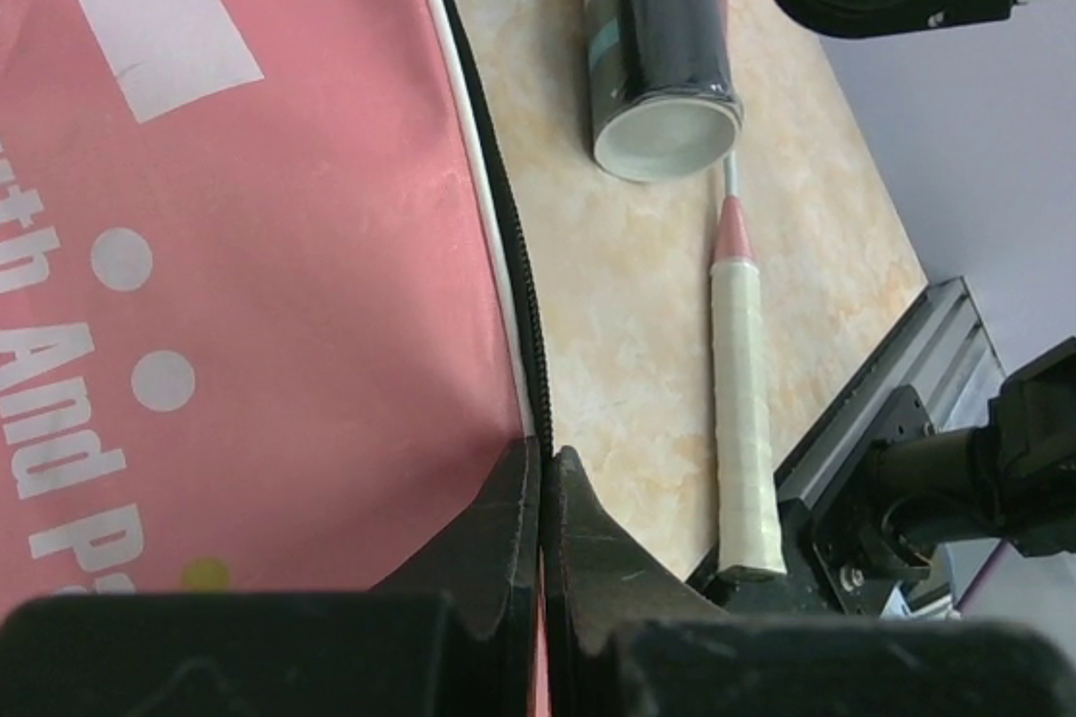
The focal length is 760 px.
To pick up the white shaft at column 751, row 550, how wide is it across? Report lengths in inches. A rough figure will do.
1
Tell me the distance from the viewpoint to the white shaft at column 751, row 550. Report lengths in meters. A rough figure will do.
0.33
